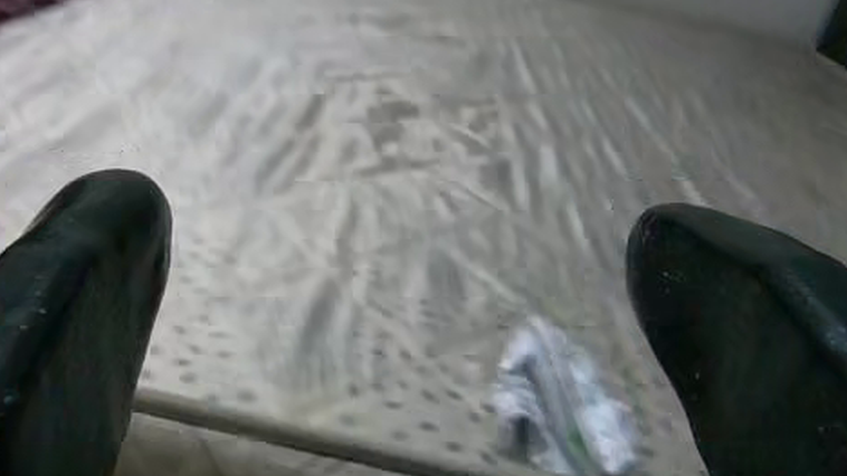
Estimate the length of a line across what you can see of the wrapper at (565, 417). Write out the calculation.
True span ≈ 6.2 cm
Endpoints: (545, 469), (590, 357)
Span in pixels = √((590 − 545)² + (469 − 357)²) = 121 px
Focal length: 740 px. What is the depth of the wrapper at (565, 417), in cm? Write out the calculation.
Distance from the camera = focal length × true span ÷ span in pixels = 740 × 6.2 ÷ 121 = 37.9 cm
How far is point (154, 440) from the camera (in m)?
0.35
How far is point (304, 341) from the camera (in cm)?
41.6
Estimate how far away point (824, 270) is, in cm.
7.3
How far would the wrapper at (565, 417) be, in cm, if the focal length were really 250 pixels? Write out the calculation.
Distance from the camera = focal length × true span ÷ span in pixels = 250 × 6.2 ÷ 121 = 12.8 cm
